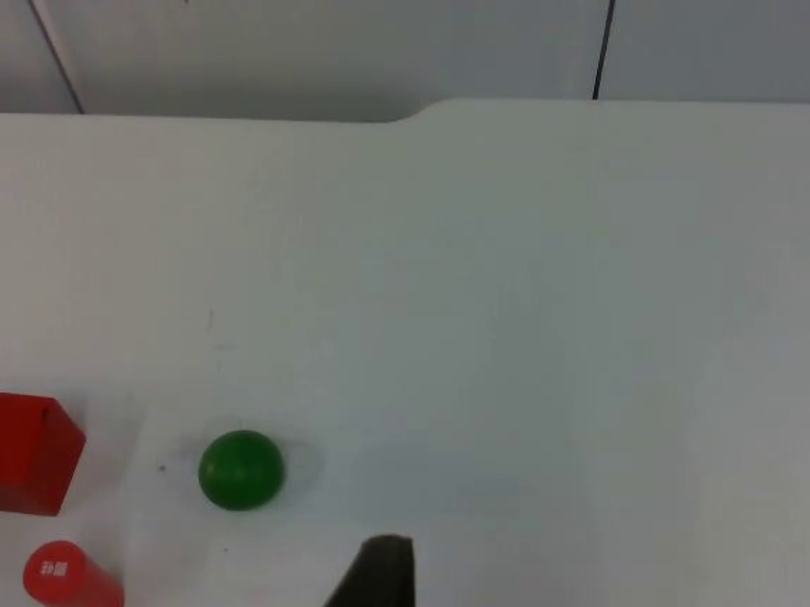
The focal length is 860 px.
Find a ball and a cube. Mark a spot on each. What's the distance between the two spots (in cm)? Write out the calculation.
Ball: at (240, 472), depth ≈ 45.7 cm
Cube: at (30, 455), depth ≈ 44.5 cm
Gap across the image ≈ 10.5 cm
Depth gap = 45.7 - 44.5 = 1.2 cm
Straight-line distance = sqrt(gap across the image^2 + depth gap^2) = sqrt(10.5^2 + 1.2^2) = 10.6 cm
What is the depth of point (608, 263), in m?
0.583
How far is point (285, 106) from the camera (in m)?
0.685
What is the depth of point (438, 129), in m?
0.652
